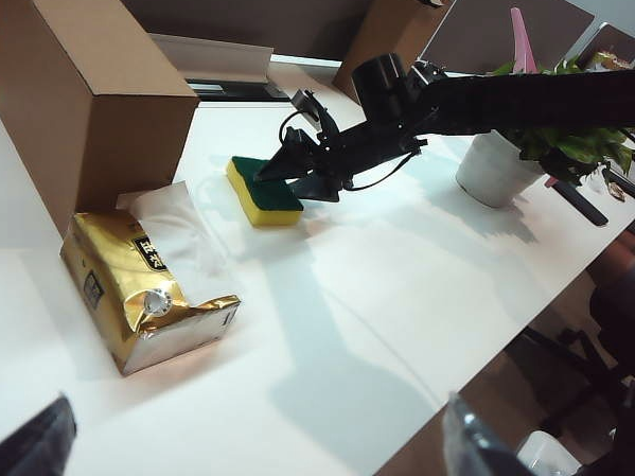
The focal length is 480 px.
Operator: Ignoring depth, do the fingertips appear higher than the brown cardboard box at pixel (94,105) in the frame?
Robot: No.
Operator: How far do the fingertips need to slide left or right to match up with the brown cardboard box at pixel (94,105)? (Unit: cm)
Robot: From here, 15.0 cm to the left.
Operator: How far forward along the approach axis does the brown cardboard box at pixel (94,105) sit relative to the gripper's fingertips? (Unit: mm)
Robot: Roughly 292 mm.
